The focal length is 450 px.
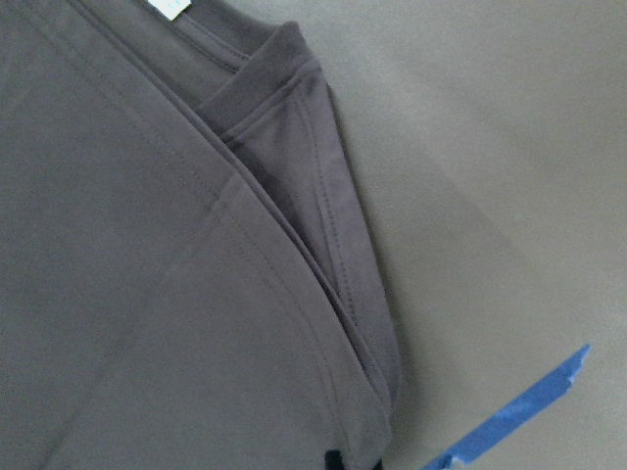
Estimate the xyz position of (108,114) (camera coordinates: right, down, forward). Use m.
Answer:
(-0.097, -0.056, 0.212)

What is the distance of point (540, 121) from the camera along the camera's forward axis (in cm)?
17.4

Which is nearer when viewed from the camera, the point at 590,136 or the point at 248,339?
the point at 590,136

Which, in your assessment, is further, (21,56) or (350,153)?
(21,56)

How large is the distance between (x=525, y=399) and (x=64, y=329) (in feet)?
0.695

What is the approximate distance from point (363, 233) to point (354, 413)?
0.231 feet

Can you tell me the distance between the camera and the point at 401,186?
185 millimetres

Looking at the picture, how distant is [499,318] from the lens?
18.1 centimetres

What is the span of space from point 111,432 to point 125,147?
5.36 inches

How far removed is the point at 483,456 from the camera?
7.25 inches

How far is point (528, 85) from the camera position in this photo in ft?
0.571

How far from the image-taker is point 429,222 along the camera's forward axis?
184 mm

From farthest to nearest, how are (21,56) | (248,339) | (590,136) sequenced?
(21,56) → (248,339) → (590,136)

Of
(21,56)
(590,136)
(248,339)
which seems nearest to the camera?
(590,136)

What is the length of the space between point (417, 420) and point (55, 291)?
18.1 cm

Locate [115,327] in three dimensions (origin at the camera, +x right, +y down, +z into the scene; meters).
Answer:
(-0.095, 0.045, 0.215)

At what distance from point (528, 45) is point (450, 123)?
0.041 m

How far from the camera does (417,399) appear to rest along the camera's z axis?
189 mm

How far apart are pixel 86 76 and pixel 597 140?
221mm

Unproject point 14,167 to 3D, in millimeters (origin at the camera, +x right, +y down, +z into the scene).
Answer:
(-149, -33, 225)

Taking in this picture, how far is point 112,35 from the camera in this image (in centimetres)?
20.4

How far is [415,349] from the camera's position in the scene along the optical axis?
0.616 ft
